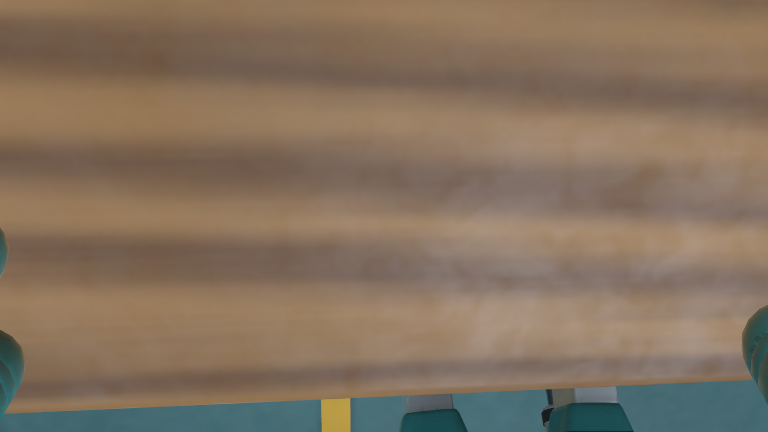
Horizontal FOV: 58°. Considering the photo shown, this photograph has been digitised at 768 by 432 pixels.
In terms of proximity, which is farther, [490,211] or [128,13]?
[490,211]

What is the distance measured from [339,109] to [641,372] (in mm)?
210

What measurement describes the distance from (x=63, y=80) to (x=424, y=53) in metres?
0.141

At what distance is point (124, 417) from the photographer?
1.395 m

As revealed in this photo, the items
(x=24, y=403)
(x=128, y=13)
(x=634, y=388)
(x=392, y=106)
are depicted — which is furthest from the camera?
(x=634, y=388)

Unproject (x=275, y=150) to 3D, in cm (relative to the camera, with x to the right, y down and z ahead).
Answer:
(-4.5, -2.7, 28.8)

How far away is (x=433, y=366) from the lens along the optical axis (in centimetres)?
34.4

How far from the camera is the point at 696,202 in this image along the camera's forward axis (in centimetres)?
31.7

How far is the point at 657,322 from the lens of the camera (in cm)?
34.5

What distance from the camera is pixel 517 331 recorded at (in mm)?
340

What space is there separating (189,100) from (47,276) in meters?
0.105

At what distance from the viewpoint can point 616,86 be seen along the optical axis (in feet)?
0.950

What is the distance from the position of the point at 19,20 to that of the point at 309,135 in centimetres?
11.6

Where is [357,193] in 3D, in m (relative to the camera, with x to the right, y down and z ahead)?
(-0.012, -0.010, 0.300)

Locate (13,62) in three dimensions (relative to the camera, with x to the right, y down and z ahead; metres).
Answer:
(-0.141, -0.059, 0.264)

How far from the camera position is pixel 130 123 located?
0.912 feet

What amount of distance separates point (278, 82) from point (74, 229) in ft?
0.360

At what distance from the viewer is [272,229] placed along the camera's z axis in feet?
0.997

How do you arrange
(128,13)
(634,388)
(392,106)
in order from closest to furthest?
(128,13) → (392,106) → (634,388)

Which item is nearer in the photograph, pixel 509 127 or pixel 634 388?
pixel 509 127

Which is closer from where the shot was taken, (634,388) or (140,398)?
(140,398)

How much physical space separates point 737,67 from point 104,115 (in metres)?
0.262

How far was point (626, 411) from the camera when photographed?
1.510m
